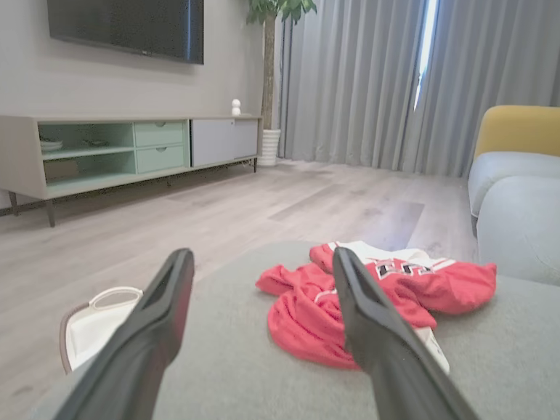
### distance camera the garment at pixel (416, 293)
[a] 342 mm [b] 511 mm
a

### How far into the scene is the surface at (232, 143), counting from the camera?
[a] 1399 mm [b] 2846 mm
b

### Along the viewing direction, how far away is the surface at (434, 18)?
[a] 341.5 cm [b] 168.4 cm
a

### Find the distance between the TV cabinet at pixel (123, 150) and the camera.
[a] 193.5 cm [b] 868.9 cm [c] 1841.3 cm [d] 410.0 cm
a

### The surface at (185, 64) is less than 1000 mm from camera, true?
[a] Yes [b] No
b

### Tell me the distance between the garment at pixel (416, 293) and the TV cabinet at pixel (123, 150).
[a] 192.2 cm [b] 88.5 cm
a

